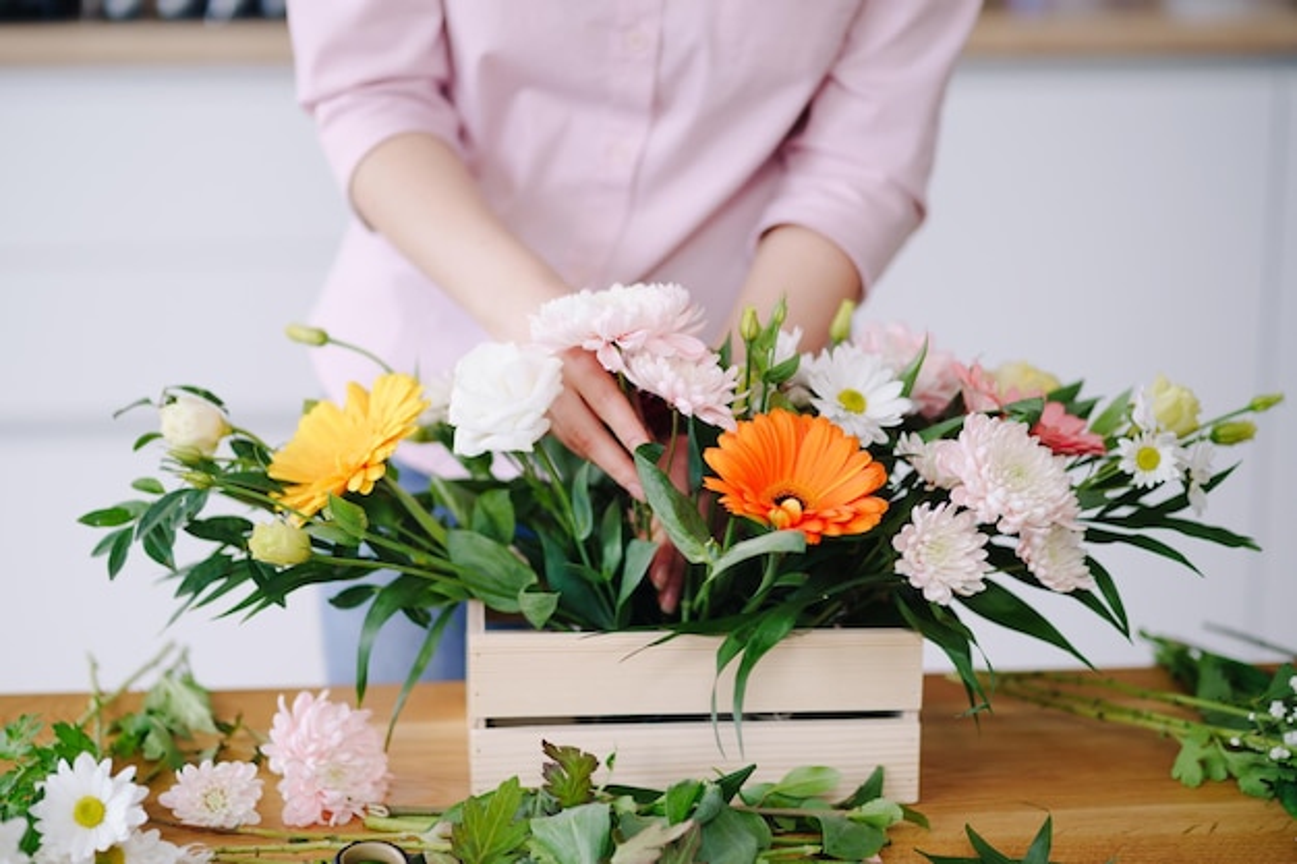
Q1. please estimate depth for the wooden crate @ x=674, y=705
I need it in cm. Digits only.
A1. 121.1

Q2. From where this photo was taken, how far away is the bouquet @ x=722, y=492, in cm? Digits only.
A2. 112.4

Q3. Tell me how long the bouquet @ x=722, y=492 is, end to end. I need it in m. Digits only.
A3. 0.615

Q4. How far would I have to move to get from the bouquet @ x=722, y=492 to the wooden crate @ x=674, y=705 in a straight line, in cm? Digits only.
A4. 14.9

